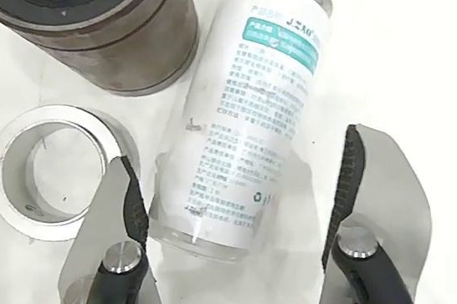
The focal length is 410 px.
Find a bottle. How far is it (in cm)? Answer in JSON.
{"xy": [221, 168], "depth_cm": 11.9}
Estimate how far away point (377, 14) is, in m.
0.168
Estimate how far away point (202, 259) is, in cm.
15.8
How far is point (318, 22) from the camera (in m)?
0.130
